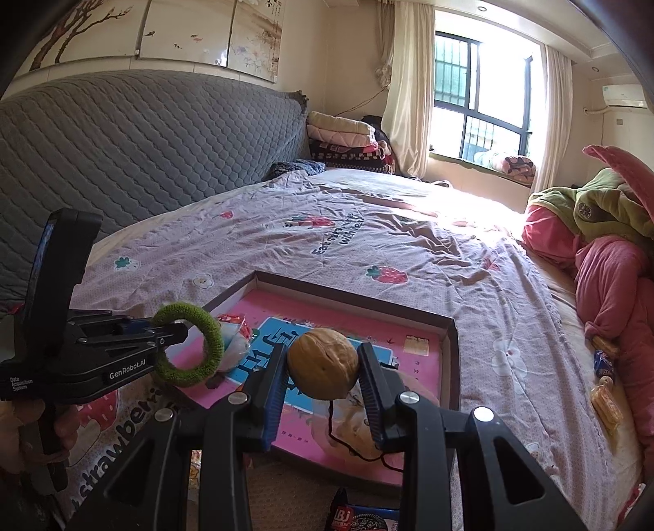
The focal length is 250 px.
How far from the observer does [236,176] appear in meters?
1.032

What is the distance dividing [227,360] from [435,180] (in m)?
2.782

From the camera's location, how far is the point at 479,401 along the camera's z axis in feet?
0.716

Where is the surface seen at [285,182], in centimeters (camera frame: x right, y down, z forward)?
(-15.7, -41.1, 93.0)

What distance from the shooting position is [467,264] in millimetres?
495

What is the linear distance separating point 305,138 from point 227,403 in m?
1.948

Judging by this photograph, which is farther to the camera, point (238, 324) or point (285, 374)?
point (238, 324)

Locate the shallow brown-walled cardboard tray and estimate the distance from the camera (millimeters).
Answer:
[448, 368], 249 millimeters

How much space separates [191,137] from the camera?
29.12 inches

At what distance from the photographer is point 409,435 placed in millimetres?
61

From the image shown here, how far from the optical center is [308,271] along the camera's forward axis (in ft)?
1.455

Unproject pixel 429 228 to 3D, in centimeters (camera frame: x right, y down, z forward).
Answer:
(28.0, -15.3, 61.5)

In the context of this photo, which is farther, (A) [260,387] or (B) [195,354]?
(B) [195,354]

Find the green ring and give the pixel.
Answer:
(192, 347)

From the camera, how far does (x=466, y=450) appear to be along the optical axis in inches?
2.19

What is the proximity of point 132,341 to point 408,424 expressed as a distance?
0.176 m

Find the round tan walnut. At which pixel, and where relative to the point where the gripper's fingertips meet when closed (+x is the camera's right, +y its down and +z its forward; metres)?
[322, 363], offset (-0.002, -0.004, -0.027)

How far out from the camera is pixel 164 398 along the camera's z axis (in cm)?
20.3

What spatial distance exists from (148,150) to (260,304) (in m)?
0.715

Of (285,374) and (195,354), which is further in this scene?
(195,354)
